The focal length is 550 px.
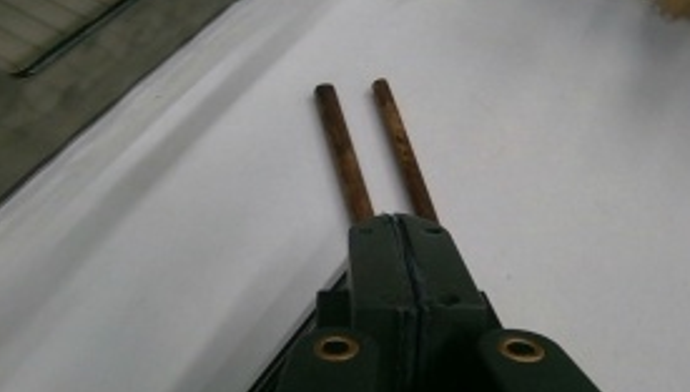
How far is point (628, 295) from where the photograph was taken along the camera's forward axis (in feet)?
0.550

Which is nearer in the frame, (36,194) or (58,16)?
(36,194)

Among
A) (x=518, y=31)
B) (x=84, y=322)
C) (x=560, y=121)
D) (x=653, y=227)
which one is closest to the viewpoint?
(x=84, y=322)

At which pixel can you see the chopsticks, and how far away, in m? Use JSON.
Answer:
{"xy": [402, 144], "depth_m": 0.182}

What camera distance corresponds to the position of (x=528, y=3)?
251mm

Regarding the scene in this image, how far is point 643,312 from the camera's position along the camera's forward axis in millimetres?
165

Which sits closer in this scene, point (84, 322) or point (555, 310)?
point (84, 322)

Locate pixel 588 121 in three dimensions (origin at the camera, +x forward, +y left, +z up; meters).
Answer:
(0.211, -0.094, 0.028)

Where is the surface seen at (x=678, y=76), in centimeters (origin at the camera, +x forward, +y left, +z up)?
(23.8, -14.5, 5.2)

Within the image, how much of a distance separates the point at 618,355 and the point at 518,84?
11.0 centimetres

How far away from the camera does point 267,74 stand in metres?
0.197

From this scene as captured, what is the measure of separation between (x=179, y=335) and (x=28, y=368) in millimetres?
35

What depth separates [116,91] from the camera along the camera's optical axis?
173 mm

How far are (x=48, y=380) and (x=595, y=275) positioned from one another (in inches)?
6.19

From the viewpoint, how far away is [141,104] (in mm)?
180

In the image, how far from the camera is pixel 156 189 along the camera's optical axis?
16.2 cm

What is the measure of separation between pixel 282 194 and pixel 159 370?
0.205 ft

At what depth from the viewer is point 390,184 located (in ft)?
0.583
